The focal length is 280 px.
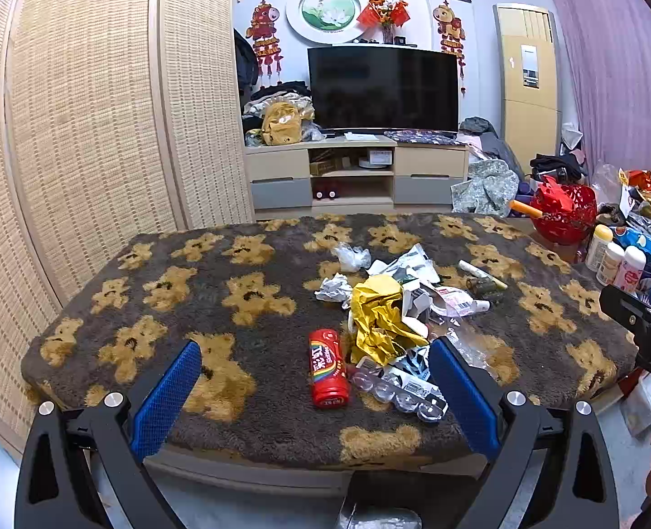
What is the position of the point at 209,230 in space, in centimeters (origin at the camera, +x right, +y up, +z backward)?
(-29.0, 8.4, -65.3)

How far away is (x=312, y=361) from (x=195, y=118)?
0.879 meters

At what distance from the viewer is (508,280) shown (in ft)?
1.341

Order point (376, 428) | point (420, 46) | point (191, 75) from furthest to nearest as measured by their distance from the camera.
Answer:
point (420, 46)
point (191, 75)
point (376, 428)

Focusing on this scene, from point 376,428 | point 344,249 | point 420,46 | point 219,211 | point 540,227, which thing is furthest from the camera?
point 420,46

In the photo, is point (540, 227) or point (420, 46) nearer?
point (540, 227)

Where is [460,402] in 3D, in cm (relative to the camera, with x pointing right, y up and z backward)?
(4.7, -4.8, -8.0)

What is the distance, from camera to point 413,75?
5.154ft

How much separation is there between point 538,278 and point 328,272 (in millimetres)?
395

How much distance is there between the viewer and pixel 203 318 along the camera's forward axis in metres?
0.376

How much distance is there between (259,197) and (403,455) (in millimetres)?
1633

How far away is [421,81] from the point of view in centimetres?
158.5

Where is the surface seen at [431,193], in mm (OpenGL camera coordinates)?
(670, 444, -1625)

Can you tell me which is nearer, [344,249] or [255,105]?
[344,249]

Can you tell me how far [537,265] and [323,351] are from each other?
0.461 m

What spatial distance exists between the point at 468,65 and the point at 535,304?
7.244 ft

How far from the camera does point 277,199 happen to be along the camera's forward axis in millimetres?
1675

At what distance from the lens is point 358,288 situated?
0.305 meters

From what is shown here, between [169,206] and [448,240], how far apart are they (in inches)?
30.56

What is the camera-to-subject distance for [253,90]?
1.714m

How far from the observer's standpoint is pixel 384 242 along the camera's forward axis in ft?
1.801

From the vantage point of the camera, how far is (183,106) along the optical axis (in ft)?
2.296
